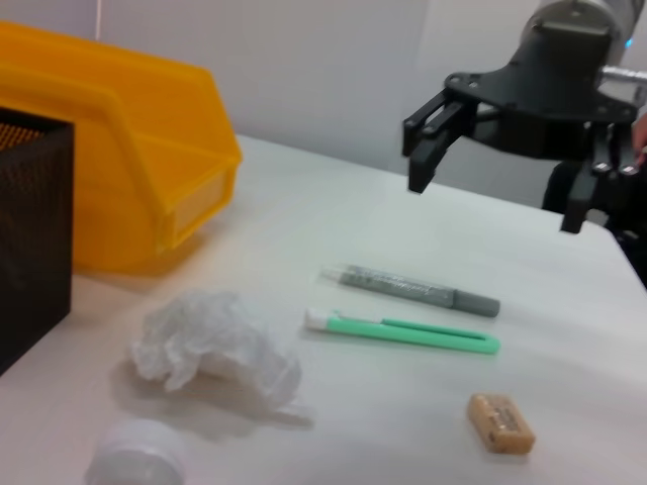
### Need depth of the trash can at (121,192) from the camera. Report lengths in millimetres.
364

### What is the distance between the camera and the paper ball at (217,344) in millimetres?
290

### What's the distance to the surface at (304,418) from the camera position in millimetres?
303

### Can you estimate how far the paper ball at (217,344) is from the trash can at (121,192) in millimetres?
127

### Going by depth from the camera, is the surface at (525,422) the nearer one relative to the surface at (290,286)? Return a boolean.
True

